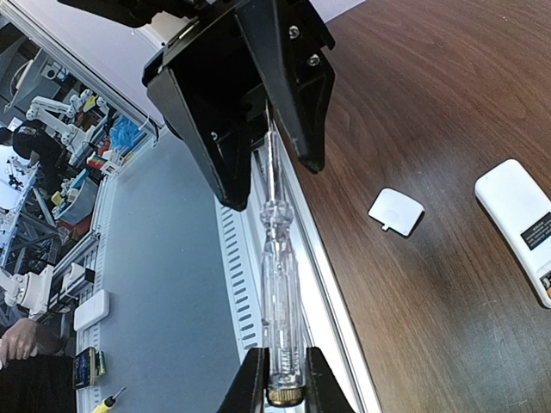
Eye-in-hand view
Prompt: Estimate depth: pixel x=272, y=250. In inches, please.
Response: Roughly 4.0 in

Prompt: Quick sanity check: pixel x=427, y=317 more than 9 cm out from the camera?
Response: Yes

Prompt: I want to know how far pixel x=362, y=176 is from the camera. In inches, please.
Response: Roughly 12.4 in

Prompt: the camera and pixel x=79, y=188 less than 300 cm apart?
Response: Yes

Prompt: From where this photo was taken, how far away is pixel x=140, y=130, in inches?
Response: Roughly 26.3 in

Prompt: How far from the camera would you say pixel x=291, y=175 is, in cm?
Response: Roughly 37.3 cm

